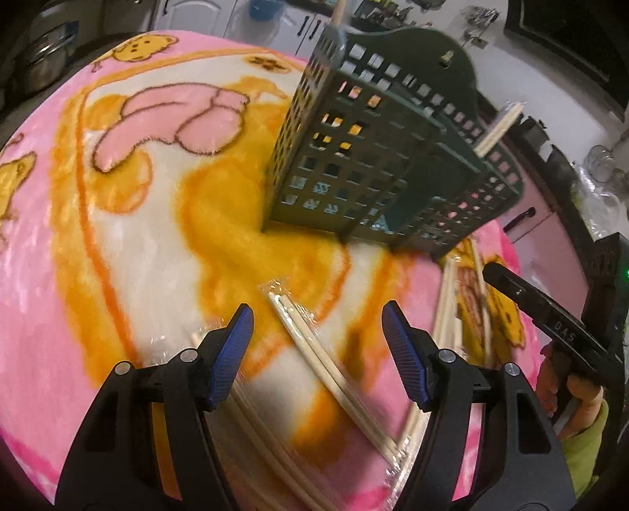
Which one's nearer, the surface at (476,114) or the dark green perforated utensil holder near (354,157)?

the dark green perforated utensil holder near (354,157)

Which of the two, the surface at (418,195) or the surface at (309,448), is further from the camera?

the surface at (418,195)

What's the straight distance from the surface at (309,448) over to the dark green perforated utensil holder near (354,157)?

around 15.3 cm

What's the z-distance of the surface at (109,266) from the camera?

around 9.8 cm

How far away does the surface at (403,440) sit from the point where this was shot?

around 10.6 cm

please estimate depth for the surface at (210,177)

around 15.6 cm

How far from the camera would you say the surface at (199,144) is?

around 16.8 cm

